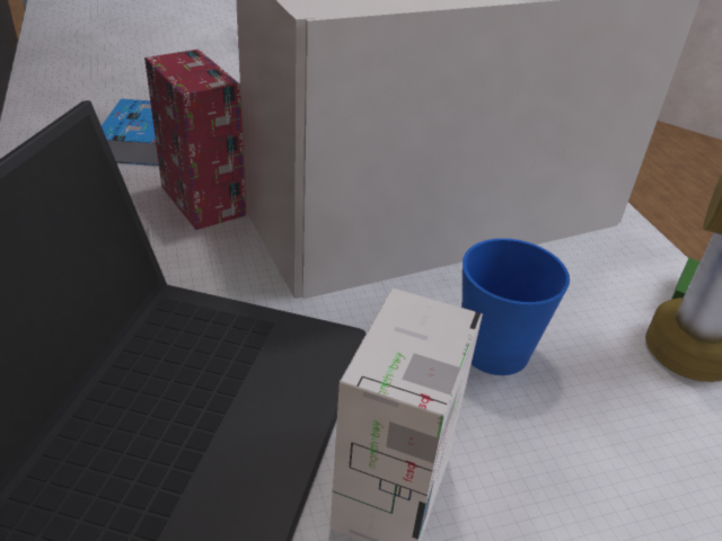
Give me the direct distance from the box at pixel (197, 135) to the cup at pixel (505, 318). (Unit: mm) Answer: 359
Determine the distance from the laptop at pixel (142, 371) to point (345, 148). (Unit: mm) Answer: 255
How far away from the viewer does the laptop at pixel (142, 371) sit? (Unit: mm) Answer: 577
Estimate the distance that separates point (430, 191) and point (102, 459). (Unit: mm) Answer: 371
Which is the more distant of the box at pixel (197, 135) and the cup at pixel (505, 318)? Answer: box
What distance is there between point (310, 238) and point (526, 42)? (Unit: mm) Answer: 259
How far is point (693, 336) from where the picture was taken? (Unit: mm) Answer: 621
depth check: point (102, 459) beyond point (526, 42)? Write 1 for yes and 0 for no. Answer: 0
